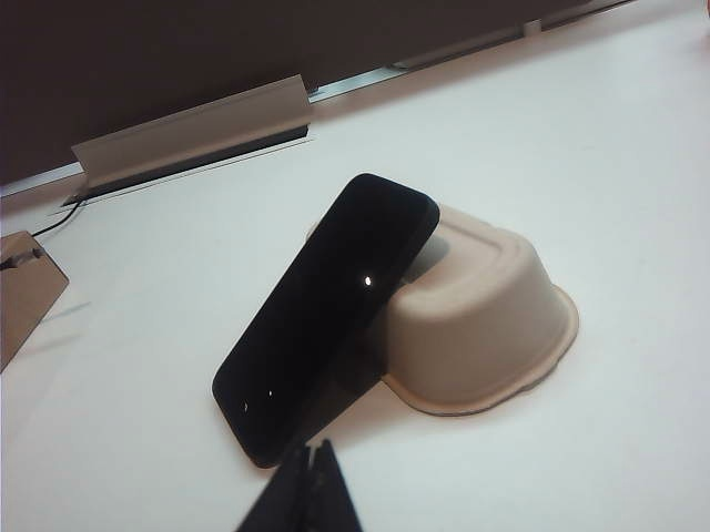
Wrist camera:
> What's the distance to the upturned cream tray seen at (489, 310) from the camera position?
23.7 cm.
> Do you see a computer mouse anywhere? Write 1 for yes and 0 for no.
0
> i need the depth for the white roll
No white roll in view.
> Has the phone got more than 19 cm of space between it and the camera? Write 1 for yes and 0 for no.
1
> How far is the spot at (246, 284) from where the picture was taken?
40.8 cm.
